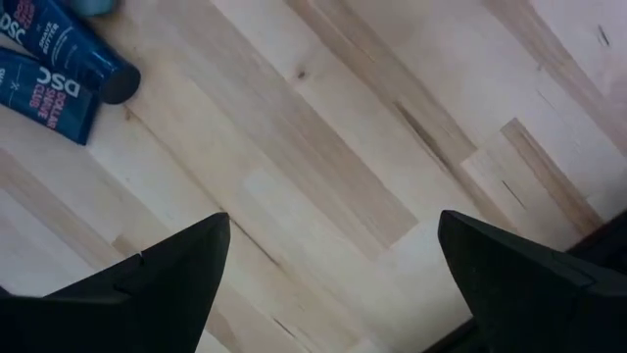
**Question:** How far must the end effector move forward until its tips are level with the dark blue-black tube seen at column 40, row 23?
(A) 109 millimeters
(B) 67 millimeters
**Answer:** (A) 109 millimeters

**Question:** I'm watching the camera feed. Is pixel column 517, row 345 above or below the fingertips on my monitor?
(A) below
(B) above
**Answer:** (A) below

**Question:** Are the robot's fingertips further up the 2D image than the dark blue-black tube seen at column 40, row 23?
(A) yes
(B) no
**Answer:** (B) no

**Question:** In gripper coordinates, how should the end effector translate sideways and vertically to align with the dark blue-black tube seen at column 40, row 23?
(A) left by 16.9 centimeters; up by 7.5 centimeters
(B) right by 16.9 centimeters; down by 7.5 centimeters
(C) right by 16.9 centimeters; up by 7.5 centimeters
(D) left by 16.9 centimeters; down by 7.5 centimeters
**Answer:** (A) left by 16.9 centimeters; up by 7.5 centimeters

